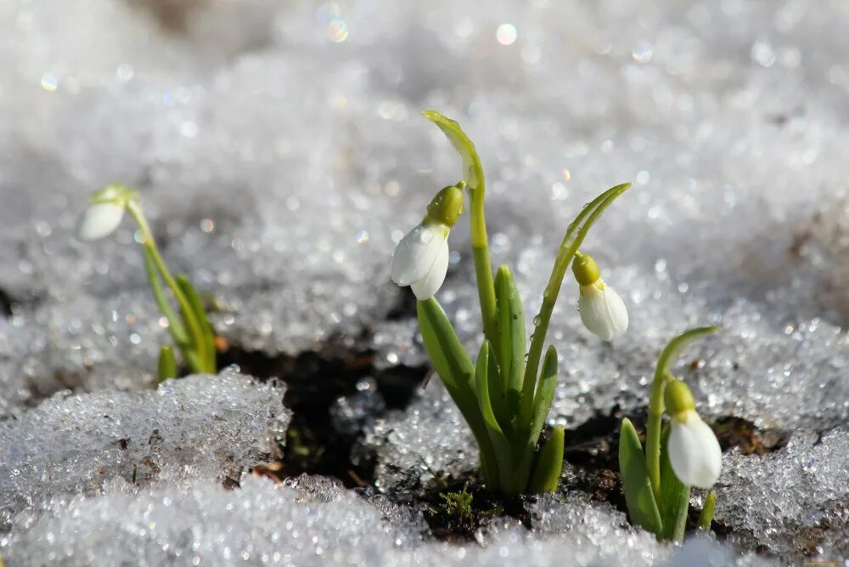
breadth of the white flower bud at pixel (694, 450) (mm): 10
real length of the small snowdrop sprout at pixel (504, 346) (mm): 89
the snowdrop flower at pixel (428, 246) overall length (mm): 25
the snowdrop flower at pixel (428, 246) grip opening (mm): 10
